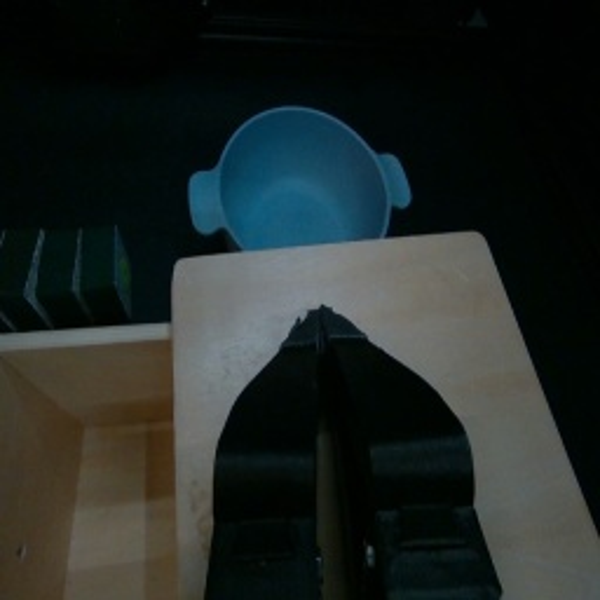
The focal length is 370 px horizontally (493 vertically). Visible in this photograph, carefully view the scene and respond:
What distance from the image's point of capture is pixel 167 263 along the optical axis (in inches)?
10.54

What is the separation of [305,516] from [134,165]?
0.288 m

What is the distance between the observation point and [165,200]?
0.948 feet

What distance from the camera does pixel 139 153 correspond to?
30.4cm

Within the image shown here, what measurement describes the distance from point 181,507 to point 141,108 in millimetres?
297

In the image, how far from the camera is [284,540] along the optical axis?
0.229 feet

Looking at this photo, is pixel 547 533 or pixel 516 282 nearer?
pixel 547 533

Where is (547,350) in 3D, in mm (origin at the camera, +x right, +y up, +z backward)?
(196, -29, -289)

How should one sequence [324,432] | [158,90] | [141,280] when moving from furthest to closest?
[158,90] → [141,280] → [324,432]

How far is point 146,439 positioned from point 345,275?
13.9cm

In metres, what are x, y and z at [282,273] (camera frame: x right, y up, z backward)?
(-0.007, 0.008, -0.144)

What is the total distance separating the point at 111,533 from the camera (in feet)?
0.625

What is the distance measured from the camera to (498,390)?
0.458 feet

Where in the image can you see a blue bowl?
(294,183)

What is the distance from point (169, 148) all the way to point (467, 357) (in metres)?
0.268

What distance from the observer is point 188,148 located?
31.3 centimetres

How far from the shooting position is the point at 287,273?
0.472 ft

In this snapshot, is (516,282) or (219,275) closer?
(219,275)
